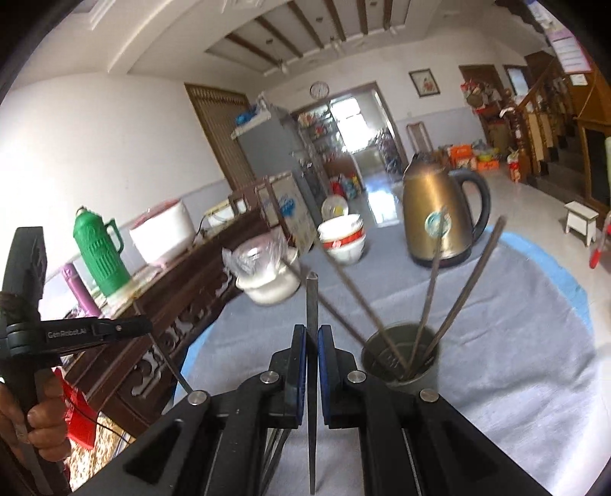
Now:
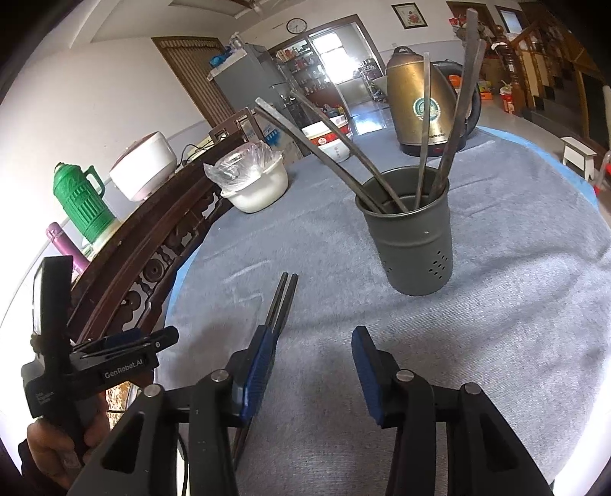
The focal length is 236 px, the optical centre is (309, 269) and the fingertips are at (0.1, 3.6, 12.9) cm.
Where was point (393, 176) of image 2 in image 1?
[395, 329]
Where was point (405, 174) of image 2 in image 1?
[405, 328]
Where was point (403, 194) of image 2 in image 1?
[401, 341]
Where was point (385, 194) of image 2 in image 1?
[386, 345]
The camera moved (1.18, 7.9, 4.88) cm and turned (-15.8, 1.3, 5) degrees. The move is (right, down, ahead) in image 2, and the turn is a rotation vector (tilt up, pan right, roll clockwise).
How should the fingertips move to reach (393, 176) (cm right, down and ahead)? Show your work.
Match in image 1: (395, 329)
Lens distortion: too large to triangulate
Depth by eye ≈ 20.1 cm
Right of the camera ≈ 8.0 cm
Down from the camera ≈ -8.8 cm
From the fingertips = (right, down, depth) - fingertips = (8.0, -8.8, 20.1) - (0.1, 3.6, 12.9) = (7.9, -12.4, 7.2) cm
Between the fingers? no
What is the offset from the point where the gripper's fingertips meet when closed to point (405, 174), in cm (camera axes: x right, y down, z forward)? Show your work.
Match in image 1: (405, 328)
Lens distortion: too large to triangulate
Depth by eye ≈ 19.5 cm
Right of the camera ≈ 9.0 cm
Down from the camera ≈ -8.9 cm
From the fingertips = (right, down, depth) - fingertips = (9.0, -8.9, 19.5) - (0.1, 3.6, 12.9) = (8.9, -12.5, 6.6) cm
Between the fingers? no
